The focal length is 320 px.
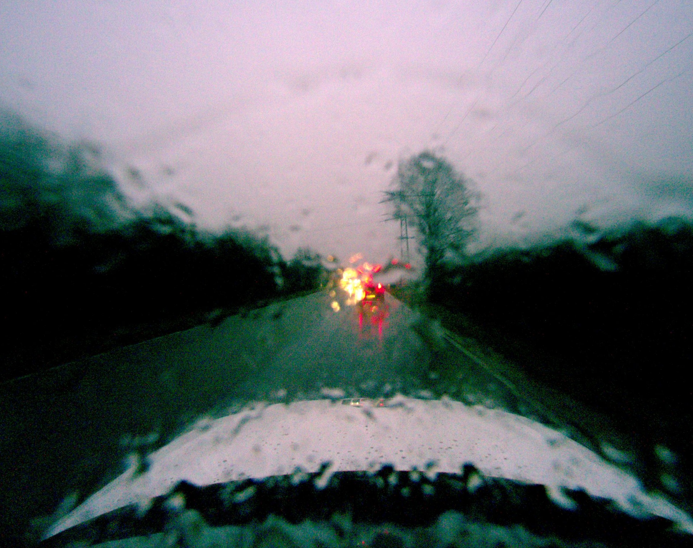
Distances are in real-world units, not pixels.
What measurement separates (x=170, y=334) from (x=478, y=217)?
22.0 m

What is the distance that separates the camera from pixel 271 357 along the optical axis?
6505 mm

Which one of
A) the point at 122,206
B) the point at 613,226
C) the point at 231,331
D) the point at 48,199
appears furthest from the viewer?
the point at 122,206

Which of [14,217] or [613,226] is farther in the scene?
[14,217]

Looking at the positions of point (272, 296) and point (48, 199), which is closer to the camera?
point (48, 199)

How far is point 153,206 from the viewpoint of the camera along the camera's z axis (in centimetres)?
1943

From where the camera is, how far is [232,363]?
19.6ft

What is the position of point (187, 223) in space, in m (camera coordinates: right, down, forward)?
(-9.58, -3.03, 19.87)

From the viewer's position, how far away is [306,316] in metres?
12.7

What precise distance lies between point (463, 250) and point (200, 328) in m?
18.7

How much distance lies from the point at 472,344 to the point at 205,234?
20691 mm

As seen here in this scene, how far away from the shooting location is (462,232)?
2375 centimetres

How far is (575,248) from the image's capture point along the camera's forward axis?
7.26 meters

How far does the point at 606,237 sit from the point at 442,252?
1862 centimetres

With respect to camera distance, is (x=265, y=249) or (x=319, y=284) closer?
(x=265, y=249)

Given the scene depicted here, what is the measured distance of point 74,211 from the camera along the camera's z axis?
13031mm

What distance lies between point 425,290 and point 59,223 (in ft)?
73.1

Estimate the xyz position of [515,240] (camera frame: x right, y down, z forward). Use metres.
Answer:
(6.24, -1.21, 11.30)

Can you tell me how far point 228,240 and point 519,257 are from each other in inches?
788

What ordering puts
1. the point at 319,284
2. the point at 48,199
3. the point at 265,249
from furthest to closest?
the point at 319,284
the point at 265,249
the point at 48,199

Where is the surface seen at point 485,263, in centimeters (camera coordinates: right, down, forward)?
(615, -47, 1361)

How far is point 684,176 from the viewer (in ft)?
16.1

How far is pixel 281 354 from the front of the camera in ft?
21.7
